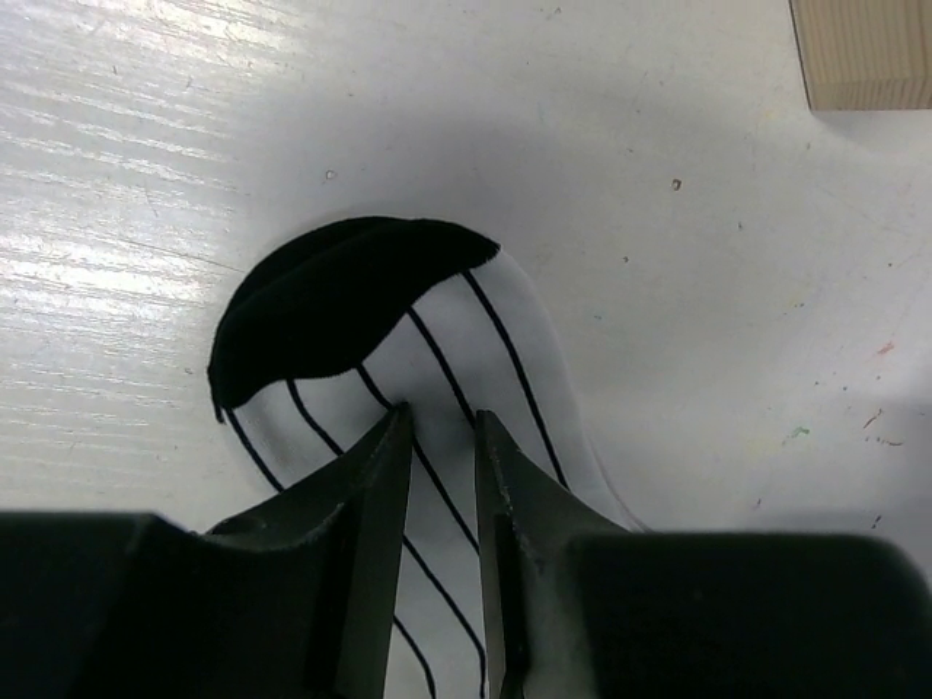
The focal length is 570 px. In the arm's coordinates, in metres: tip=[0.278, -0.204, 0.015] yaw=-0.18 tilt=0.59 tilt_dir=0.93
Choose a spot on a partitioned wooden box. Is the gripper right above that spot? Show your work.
Partitioned wooden box: pixel (865, 50)
Where the gripper would land: (435, 409)
Offset right in the picture ≈ 0.095 m
Offset up in the picture ≈ 0.088 m
Picture right, in the arm's axes = (cos(yaw), sin(yaw)) = (cos(-0.18), sin(-0.18)) = (0.984, -0.179)
Picture up, in the arm's axes = (-sin(yaw), cos(yaw)) = (0.179, 0.984)
Move = offset right · picture right + offset up · picture up = 0.095 · (0.984, -0.179) + 0.088 · (0.179, 0.984) = (0.109, 0.070) m
Target = tip + move = (0.278, -0.204) + (0.109, 0.070) = (0.387, -0.134) m
Distance to move = √(0.109² + 0.070²) = 0.130 m
Lined up (within 0.02 m)? 0.130 ≥ 0.02, so no
